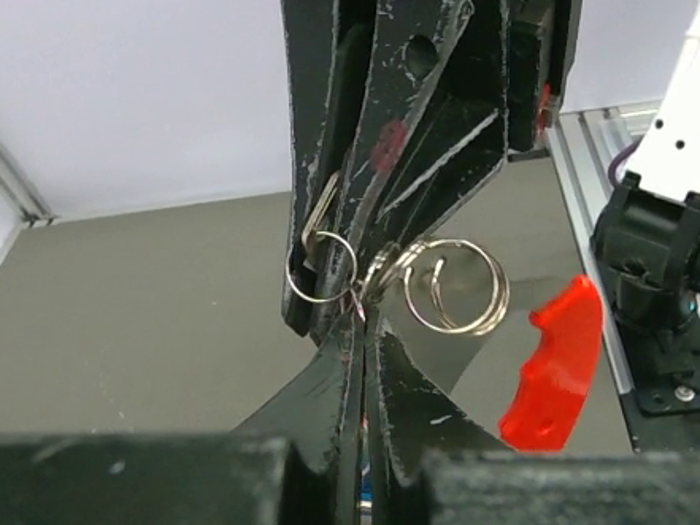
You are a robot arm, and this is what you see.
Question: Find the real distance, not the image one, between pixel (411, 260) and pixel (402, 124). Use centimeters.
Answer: That's roughly 3.5 cm.

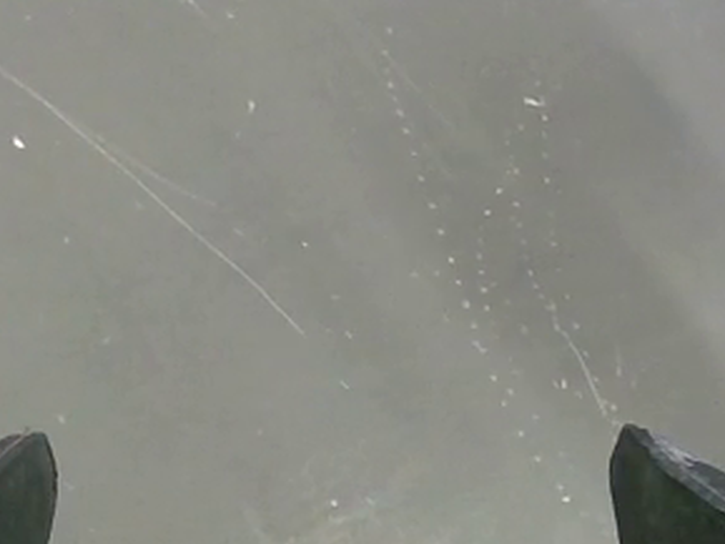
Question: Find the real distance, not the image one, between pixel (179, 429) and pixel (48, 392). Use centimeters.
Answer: That's roughly 5.5 cm.

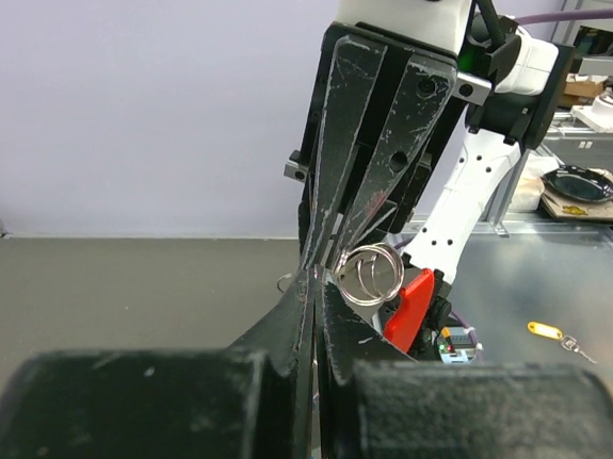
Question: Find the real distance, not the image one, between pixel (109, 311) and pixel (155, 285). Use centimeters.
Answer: That's roughly 8.0 cm.

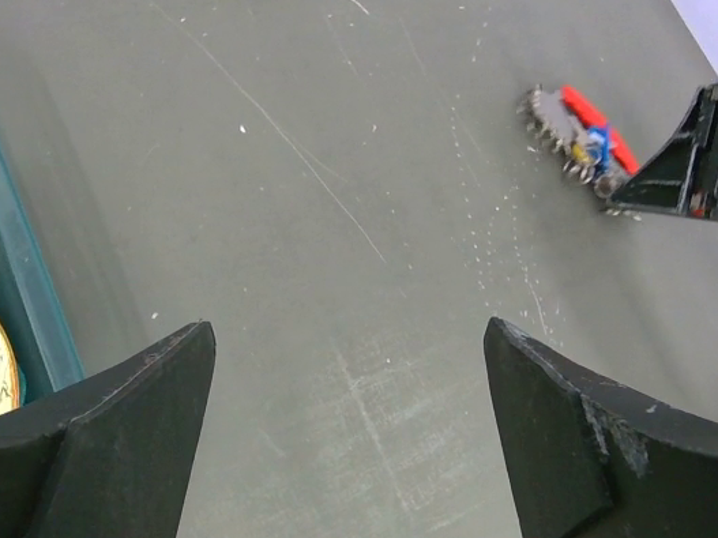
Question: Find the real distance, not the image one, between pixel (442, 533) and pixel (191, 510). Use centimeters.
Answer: That's roughly 17.4 cm.

